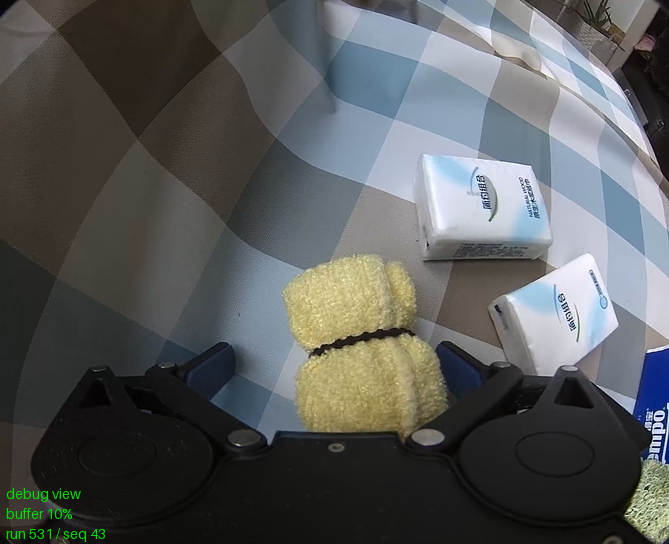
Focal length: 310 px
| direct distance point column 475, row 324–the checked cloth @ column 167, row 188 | 16.1 centimetres. |
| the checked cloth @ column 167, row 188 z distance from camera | 11.6 centimetres. |
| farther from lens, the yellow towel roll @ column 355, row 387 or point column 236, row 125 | Point column 236, row 125. |
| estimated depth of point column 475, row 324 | 15.1 centimetres. |
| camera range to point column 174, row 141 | 11.2 centimetres. |
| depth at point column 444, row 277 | 15.9 centimetres. |
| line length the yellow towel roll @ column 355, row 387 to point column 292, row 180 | 11.7 centimetres. |
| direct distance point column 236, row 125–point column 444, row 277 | 13.4 centimetres. |
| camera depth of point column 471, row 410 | 7.0 centimetres. |
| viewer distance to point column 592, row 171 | 18.9 centimetres. |
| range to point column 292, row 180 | 16.8 centimetres. |
